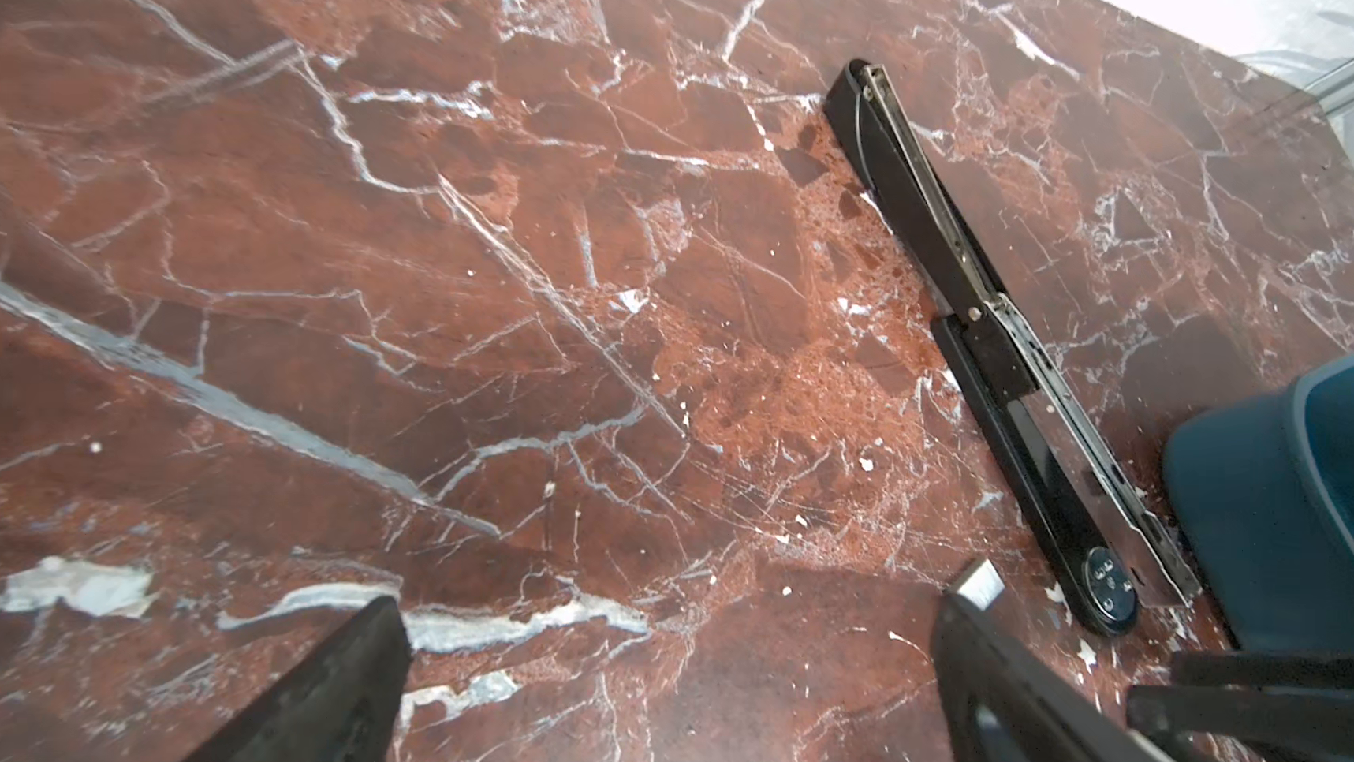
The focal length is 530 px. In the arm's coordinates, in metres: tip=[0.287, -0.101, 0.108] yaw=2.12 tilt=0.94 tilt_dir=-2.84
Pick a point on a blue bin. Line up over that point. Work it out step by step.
Blue bin: at (1297, 498)
Going straight down, the gripper lands at: (568, 609)
Gap right in the picture ~ 0.306 m
Gap up in the picture ~ 0.036 m
Picture right, in the arm's axes = (cos(yaw), sin(yaw)) = (cos(2.12), sin(2.12)) = (-0.522, 0.853)
Picture up, in the arm's axes = (-sin(yaw), cos(yaw)) = (-0.853, -0.522)
Move = gap right * picture right + gap up * picture up = 0.306 * (-0.522, 0.853) + 0.036 * (-0.853, -0.522) = (-0.190, 0.242) m
Target = tip + move = (0.287, -0.101) + (-0.190, 0.242) = (0.097, 0.141) m
Distance to move = sqrt((-0.190)**2 + 0.242**2) = 0.308 m
Lined up already (within 0.02 m)? 0.308 >= 0.02, so no
